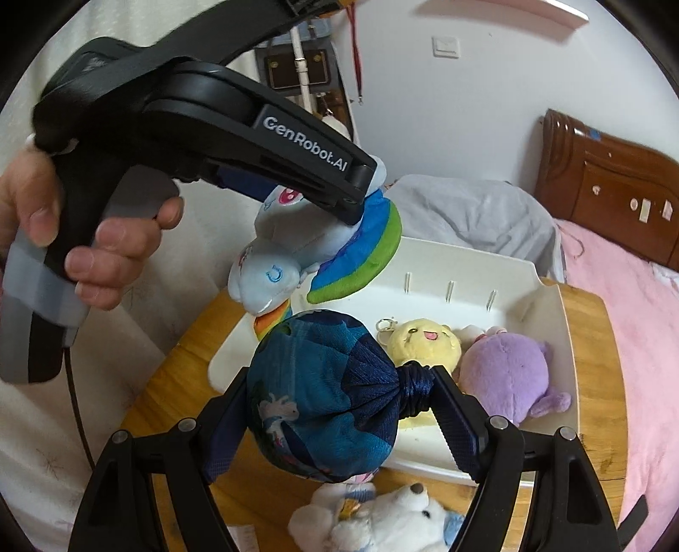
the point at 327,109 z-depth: 23.0 inches.
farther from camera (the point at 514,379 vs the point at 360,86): The point at 360,86.
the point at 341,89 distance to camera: 20.2 inches.
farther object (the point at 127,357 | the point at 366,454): The point at 127,357.
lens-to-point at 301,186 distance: 3.6 inches.
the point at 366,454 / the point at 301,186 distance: 3.9 inches.
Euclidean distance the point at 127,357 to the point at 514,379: 21.1 inches.
